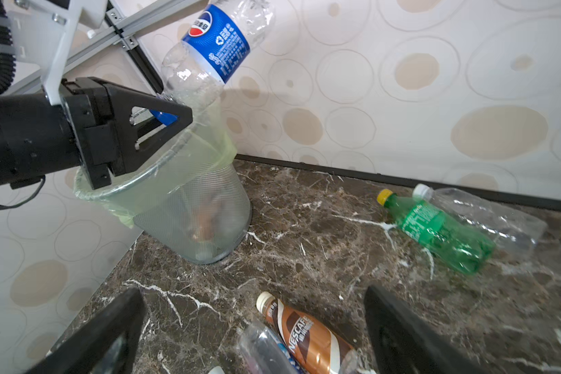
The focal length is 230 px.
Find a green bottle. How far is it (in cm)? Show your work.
Location: (459, 245)
Endpoints: (422, 245), (442, 211)
Span in pixels = √((442 - 422)² + (245 - 211)²) = 39 px
Physical span ≈ 5.8 cm
Distance from the camera = focal length × physical span / span in pixels = 230 × 5.8 / 39 = 34.2 cm
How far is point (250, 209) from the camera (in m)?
0.557
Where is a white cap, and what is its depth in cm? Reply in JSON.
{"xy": [264, 296], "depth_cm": 39.8}
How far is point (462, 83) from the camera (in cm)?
33.9
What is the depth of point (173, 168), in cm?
34.0
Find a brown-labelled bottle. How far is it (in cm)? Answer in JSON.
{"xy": [323, 353], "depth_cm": 29.3}
